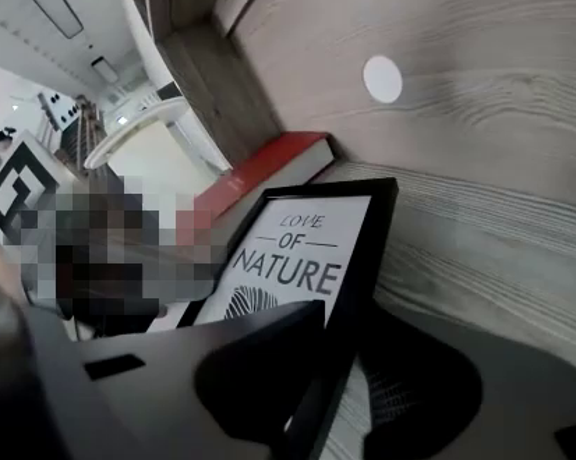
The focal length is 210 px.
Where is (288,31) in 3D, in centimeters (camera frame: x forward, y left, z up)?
(20.4, 1.7, 25.1)

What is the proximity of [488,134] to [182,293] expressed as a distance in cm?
27.0

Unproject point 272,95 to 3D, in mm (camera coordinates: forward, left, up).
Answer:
(358, 41, 251)

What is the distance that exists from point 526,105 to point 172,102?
1.140 meters

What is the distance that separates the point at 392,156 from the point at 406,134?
44mm

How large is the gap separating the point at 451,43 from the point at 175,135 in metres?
1.098

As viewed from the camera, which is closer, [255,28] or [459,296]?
[459,296]

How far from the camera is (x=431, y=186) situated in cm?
18.4

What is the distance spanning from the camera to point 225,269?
18.4 centimetres

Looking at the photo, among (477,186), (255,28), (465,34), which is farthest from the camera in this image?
(255,28)

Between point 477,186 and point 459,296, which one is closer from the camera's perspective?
point 459,296

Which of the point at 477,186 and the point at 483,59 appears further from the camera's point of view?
the point at 477,186

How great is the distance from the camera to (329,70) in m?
0.204

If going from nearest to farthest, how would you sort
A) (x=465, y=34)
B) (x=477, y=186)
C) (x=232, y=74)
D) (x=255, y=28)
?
(x=465, y=34) → (x=477, y=186) → (x=255, y=28) → (x=232, y=74)

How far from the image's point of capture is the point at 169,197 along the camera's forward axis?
3.076 ft

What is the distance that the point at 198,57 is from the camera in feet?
1.055

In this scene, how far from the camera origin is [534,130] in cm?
7.1

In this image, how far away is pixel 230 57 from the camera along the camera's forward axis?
1.117ft

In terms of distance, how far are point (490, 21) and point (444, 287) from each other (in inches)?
7.79

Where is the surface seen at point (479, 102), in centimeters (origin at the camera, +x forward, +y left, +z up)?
(9.7, -14.1, 9.6)

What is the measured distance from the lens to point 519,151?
0.091 metres

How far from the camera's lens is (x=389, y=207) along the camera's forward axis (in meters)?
0.126

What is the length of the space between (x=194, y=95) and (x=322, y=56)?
0.272 metres
